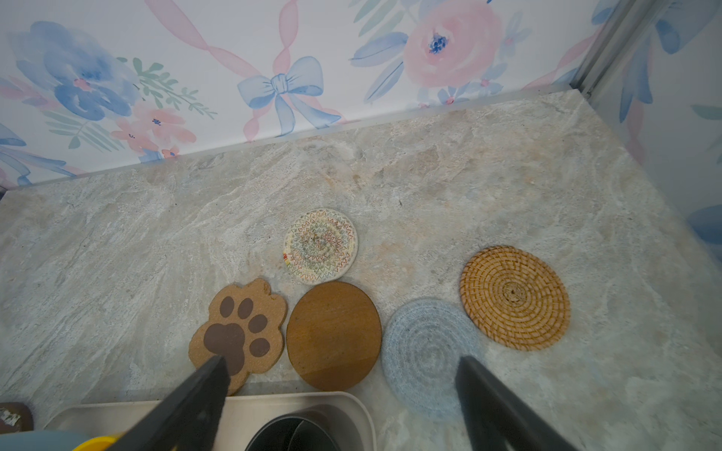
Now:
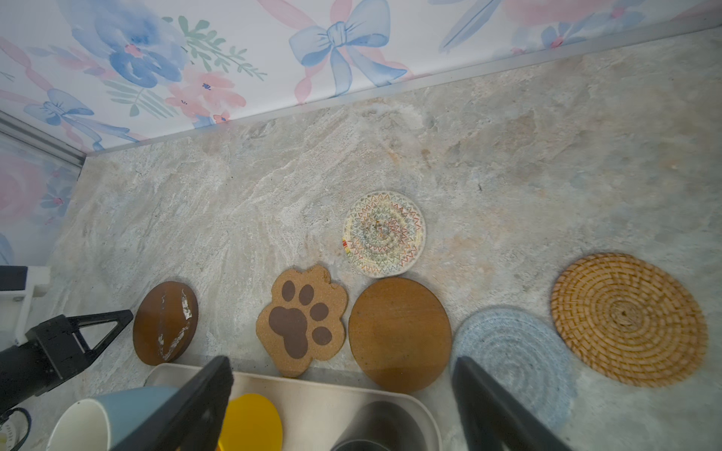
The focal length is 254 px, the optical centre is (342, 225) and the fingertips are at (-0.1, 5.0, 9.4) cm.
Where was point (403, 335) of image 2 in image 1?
[338, 334]
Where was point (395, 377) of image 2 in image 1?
[331, 376]
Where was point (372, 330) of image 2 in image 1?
[309, 334]
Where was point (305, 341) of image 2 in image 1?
[242, 355]
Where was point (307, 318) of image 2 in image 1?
[245, 331]
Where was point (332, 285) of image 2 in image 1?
[272, 296]
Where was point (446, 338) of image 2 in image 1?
[377, 331]
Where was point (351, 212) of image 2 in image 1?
[291, 228]
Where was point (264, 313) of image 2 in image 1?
[199, 332]
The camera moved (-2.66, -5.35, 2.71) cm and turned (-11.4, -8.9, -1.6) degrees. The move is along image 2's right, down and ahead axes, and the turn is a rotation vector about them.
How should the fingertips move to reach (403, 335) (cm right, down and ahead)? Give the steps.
In image 1: (338, 334)
Lens distortion: small
Without the rotation = (338, 334) rotated by (11.4, 8.9, 1.6) degrees = (375, 279)
Shift in y = 279 - 335 = -56 px
Pixels from centre = 279 - 225 = 54 px
Depth = (focal length · move down - pixels from centre · move ahead) / shift = (254 · (-5.35) - 54 · 2.71) / (-56) = (-1358.9 - 146.34) / (-56) = -1505.24 / (-56) = 26.9 cm
Right of the camera ≈ 6.6 cm
Down from the camera ≈ 11.1 cm
Offset = (right, down, depth) - fingertips = (6.6, 11.1, 26.9) - (-0.1, 5.0, 9.4) = (6.7, 6.1, 17.5) cm
Is that point where the fingertips would close? no
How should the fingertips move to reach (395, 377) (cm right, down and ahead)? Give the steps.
In image 1: (331, 376)
Lens distortion: small
Without the rotation = (331, 376) rotated by (11.4, 8.9, 1.6) degrees = (367, 315)
Shift in y = 315 - 377 = -62 px
Pixels from centre = 315 - 225 = 90 px
Depth = (focal length · move down - pixels from centre · move ahead) / shift = (254 · (-5.35) - 90 · 2.71) / (-62) = (-1358.9 - 243.9) / (-62) = -1602.8 / (-62) = 25.9 cm
Right of the camera ≈ 5.5 cm
Down from the camera ≈ 14.6 cm
Offset = (right, down, depth) - fingertips = (5.5, 14.6, 25.9) - (-0.1, 5.0, 9.4) = (5.6, 9.6, 16.5) cm
Is that point where the fingertips would close? no
